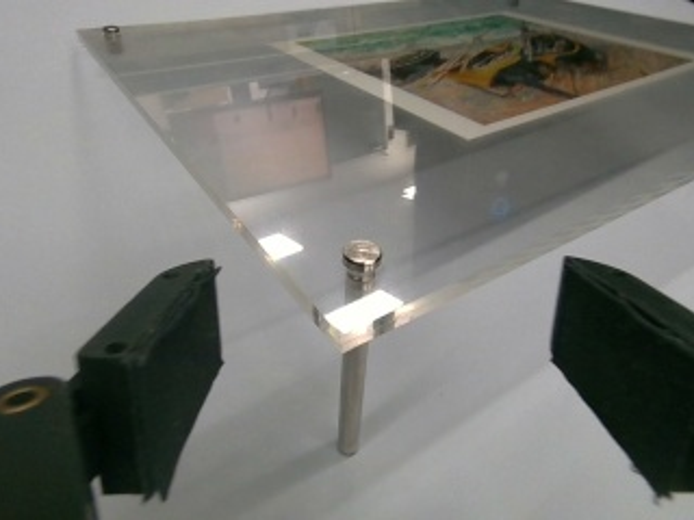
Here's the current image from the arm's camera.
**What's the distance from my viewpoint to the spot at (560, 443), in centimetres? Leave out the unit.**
14.5

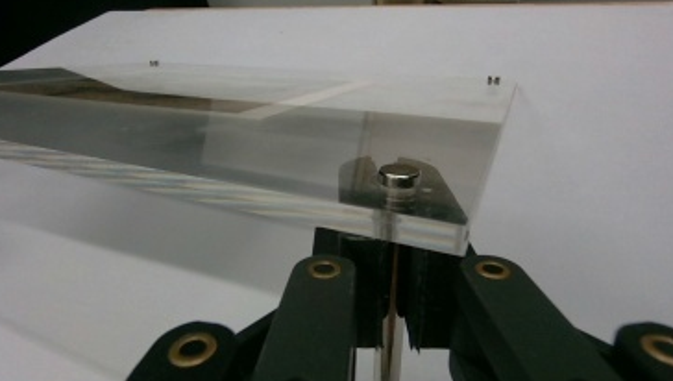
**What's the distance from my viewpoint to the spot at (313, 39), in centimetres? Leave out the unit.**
38.1

